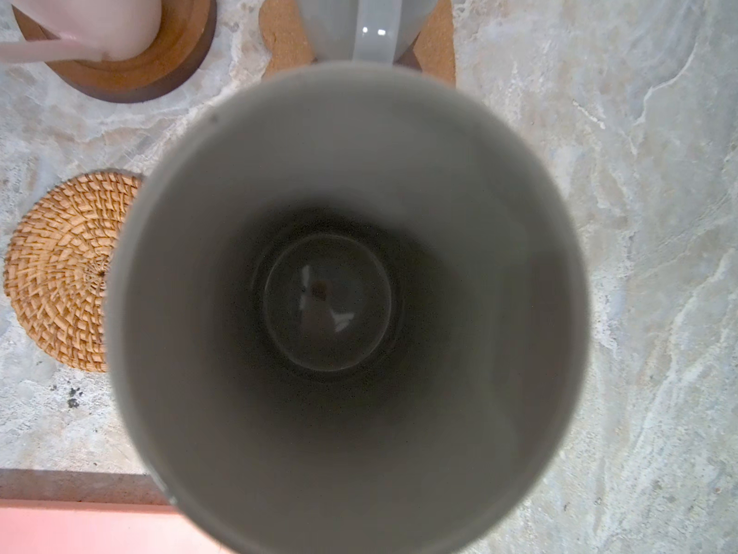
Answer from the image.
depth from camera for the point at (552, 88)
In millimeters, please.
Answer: 230mm
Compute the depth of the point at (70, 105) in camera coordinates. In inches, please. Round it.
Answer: 7in
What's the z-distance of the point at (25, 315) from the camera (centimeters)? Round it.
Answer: 15cm
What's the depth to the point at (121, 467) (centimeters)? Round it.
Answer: 16cm
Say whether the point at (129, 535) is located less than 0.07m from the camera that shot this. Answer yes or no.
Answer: No
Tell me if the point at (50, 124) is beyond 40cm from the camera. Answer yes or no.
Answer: No
